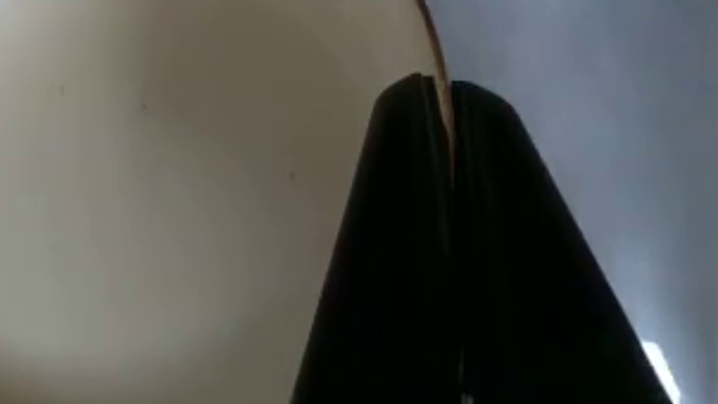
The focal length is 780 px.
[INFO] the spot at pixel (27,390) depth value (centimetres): 17.0
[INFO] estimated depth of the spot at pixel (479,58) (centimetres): 66.0
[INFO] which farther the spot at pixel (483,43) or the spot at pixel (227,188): spot at pixel (483,43)
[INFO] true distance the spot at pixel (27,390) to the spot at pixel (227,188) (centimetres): 5.9
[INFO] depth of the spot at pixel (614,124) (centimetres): 65.4
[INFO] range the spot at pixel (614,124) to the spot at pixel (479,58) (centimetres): 12.8
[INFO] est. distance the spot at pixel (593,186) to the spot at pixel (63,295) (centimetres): 56.4
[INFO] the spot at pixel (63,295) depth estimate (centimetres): 17.3
